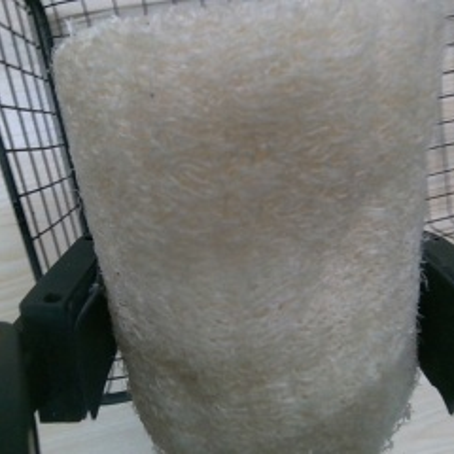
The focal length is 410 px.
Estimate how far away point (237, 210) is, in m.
0.055
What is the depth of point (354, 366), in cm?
6.6
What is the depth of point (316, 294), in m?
0.060
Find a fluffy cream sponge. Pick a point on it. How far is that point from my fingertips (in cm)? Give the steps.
Where the fingertips would meet: at (252, 254), depth ≈ 11.4 cm
Fluffy cream sponge: at (248, 106), depth ≈ 5.0 cm
Forward = object depth - fingertip depth = 5.0 - 11.4 = -6.4 cm
Right of the fingertips ≈ -0.6 cm
Down from the fingertips ≈ -2.2 cm
Straight-line distance = √(forward² + right² + down²) = √((-6.4)² + (-0.6)² + (-2.2)²) = 6.8 cm
